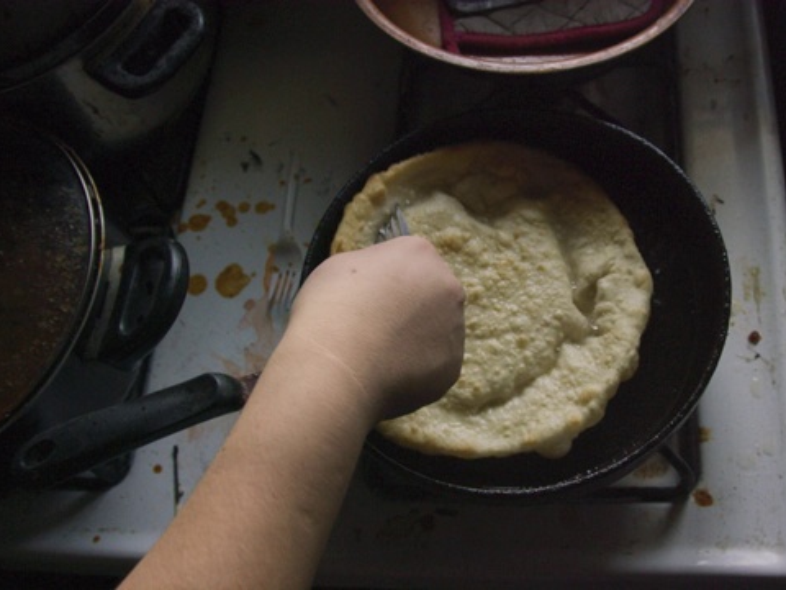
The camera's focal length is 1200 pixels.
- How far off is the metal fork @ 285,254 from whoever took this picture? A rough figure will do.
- around 93 cm
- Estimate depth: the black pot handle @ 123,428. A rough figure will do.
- around 70 cm
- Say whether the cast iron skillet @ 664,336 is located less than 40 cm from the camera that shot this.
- no
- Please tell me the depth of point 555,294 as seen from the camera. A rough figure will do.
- around 82 cm
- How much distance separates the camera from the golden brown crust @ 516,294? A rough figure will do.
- around 82 cm
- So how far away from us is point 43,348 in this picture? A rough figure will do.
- around 77 cm
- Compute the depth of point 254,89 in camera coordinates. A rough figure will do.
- around 100 cm
